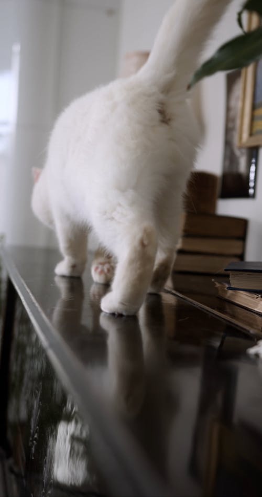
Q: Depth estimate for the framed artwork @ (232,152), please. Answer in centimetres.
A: 207.3 cm
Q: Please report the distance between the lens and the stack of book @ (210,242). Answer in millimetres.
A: 1911 mm
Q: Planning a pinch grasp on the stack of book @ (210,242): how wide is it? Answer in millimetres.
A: 215 mm
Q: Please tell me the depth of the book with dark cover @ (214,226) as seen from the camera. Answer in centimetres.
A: 191.2 cm
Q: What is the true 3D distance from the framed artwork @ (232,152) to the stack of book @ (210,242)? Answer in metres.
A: 0.315 m
